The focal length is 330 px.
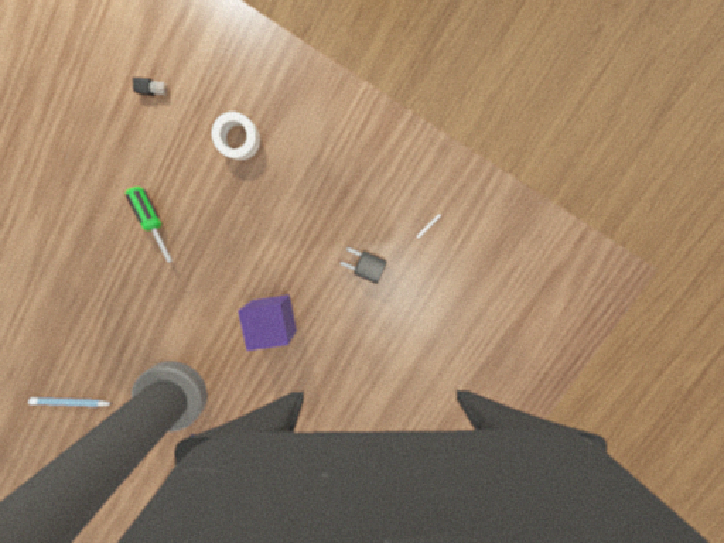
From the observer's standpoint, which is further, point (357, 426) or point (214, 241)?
point (357, 426)

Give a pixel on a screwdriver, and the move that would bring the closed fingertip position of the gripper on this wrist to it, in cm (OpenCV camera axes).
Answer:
(146, 214), offset (-25.8, -11.9, 24.1)

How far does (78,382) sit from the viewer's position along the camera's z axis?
434 millimetres

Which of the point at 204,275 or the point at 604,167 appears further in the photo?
the point at 604,167

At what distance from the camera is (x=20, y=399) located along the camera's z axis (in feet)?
1.437

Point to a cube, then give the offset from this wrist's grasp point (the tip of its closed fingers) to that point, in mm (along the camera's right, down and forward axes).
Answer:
(267, 323), offset (-114, 6, 232)

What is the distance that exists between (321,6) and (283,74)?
43.25 inches

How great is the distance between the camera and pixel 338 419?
1.450 feet

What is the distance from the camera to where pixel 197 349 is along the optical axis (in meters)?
0.427

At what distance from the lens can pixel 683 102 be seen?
1.238 meters

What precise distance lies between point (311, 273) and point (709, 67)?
1755 mm

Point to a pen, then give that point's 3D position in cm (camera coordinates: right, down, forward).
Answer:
(67, 402), at (-38.8, 17.2, 43.0)

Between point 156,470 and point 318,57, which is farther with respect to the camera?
point 156,470

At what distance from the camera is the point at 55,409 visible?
440 mm

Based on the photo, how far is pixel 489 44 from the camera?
1208mm

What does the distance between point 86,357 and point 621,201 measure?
1682 millimetres

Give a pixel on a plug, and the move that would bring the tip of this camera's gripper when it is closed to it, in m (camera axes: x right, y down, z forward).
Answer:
(368, 266), offset (0.000, -0.058, 0.251)

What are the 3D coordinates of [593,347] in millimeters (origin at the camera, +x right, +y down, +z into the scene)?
(301, 99, 426)

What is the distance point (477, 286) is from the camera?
0.414 m

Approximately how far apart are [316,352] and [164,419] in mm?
182

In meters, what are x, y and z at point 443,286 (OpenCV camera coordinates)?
(0.103, 0.019, 0.414)
